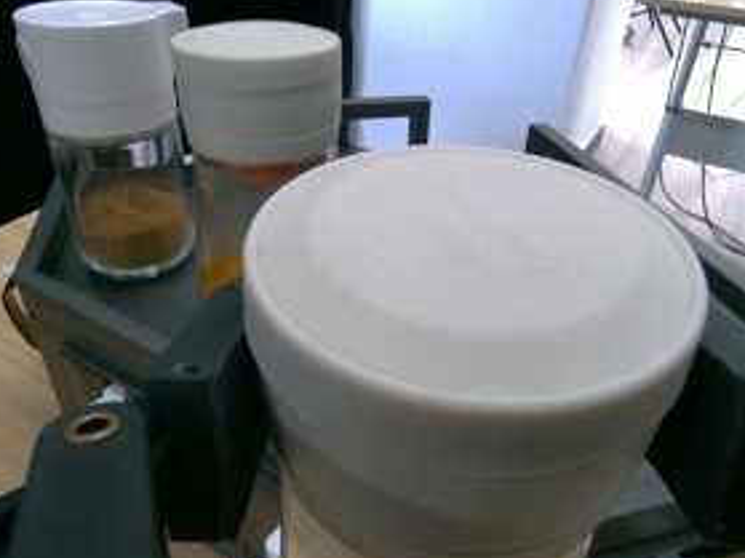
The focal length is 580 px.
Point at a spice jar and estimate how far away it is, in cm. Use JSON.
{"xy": [94, 44], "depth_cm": 23.6}
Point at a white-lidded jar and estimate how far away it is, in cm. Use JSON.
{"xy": [479, 300], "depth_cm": 5.6}
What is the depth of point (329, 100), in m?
0.20
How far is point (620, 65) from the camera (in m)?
3.21
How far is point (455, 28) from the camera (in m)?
1.67
